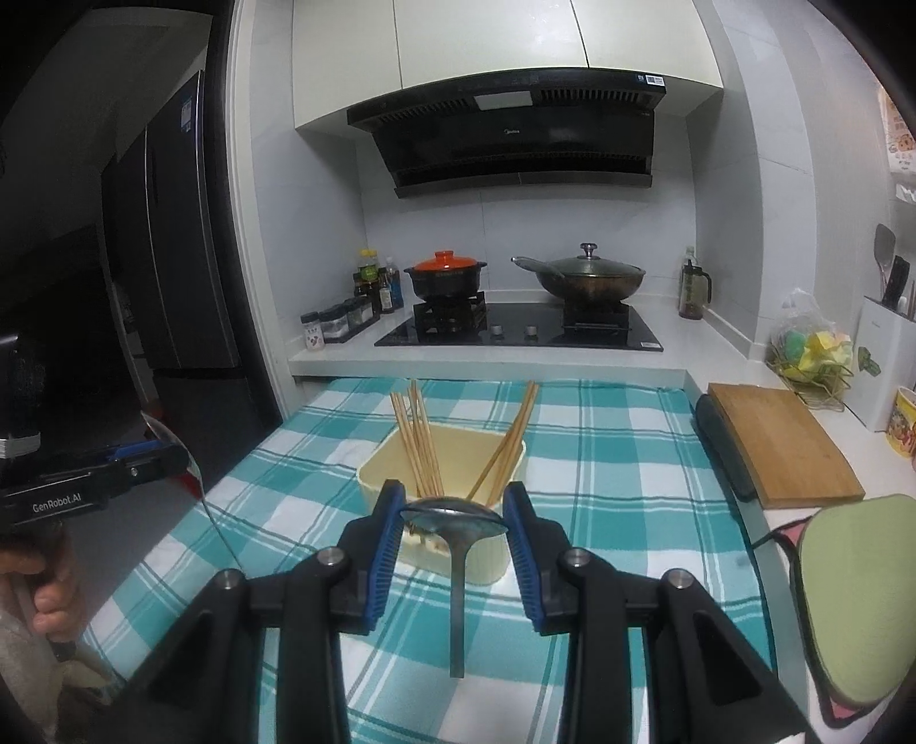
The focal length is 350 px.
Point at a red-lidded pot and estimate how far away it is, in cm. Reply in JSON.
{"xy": [443, 277], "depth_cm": 95.8}
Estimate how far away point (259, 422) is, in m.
1.023
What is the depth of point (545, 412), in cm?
65.7
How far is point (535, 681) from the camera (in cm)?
24.0
